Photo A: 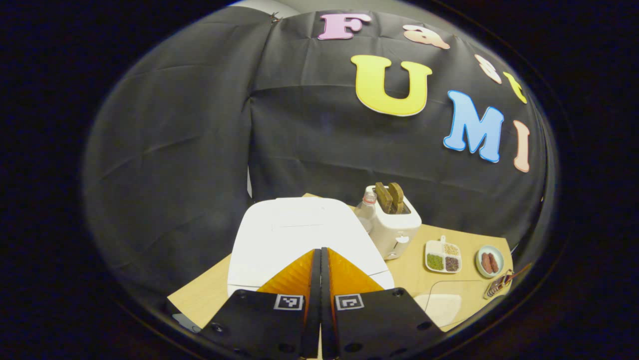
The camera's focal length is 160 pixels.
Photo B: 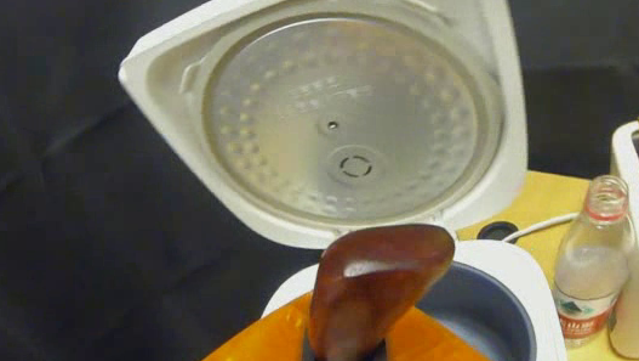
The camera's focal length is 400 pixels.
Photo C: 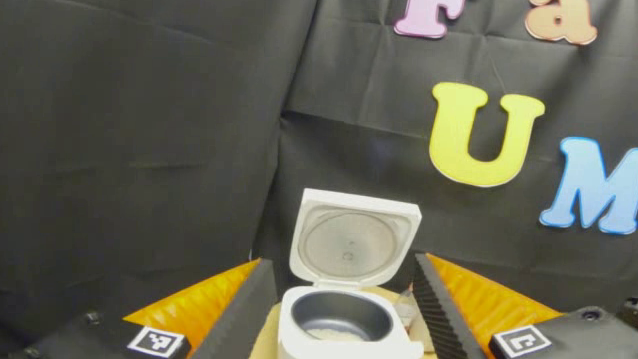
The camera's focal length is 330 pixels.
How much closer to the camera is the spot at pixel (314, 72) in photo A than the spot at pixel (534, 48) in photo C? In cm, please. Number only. 20.5
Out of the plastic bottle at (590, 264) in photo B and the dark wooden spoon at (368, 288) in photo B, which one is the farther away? plastic bottle
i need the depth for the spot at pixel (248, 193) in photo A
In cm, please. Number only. 91.5
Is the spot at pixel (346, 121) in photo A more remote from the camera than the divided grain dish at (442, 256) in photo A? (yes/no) Yes.
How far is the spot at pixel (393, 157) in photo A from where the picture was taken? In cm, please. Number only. 64.7
